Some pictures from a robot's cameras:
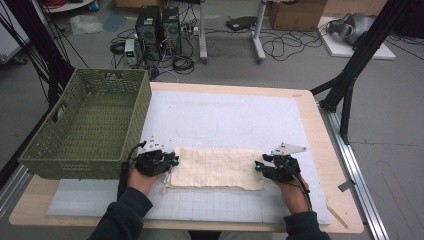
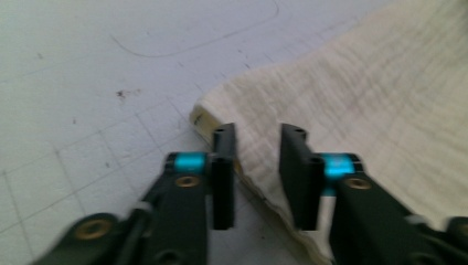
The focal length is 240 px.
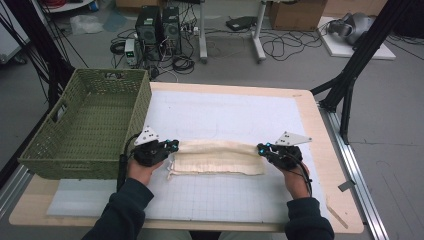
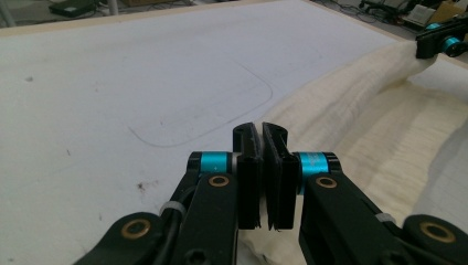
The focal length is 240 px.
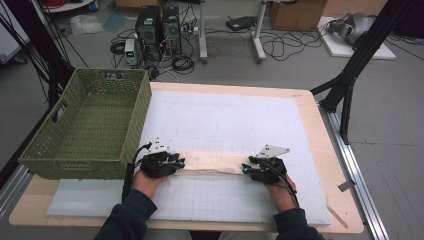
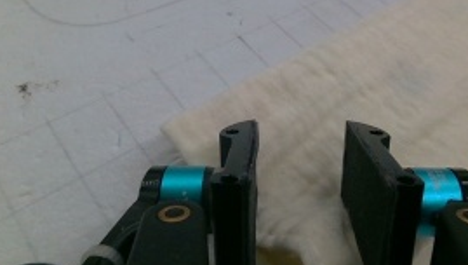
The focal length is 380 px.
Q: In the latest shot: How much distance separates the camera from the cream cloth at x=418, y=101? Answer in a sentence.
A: From where the picture was taken, the cream cloth at x=418, y=101 is about 138 mm away.
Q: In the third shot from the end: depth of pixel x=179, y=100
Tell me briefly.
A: Pixel x=179, y=100 has a depth from the camera of 219 mm.
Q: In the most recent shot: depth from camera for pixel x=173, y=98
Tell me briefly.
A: The distance from the camera to pixel x=173, y=98 is 140 mm.
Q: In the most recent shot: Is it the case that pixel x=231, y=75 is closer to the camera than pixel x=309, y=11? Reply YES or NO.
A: YES.
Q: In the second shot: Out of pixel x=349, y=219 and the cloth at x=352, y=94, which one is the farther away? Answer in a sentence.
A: Between pixel x=349, y=219 and the cloth at x=352, y=94, the object deeper in the scene is the cloth at x=352, y=94.
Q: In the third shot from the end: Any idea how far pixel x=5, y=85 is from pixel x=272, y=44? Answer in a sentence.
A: The segment joining pixel x=5, y=85 and pixel x=272, y=44 has a length of 292 mm.
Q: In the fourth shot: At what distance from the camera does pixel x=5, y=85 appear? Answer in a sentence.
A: Seen from the camera, pixel x=5, y=85 lies at a depth of 201 mm.
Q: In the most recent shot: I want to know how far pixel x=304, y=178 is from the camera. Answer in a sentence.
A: Seen from the camera, pixel x=304, y=178 lies at a depth of 103 mm.
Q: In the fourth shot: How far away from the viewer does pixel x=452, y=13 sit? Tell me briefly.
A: The distance between the lens and pixel x=452, y=13 is 2281 mm.
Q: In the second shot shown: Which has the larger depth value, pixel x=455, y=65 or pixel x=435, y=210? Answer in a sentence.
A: Seen from the camera, of pixel x=455, y=65 and pixel x=435, y=210 the further one is pixel x=455, y=65.
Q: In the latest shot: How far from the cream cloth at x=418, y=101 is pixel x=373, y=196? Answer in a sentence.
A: Pixel x=373, y=196 and the cream cloth at x=418, y=101 sit about 77 mm from each other.
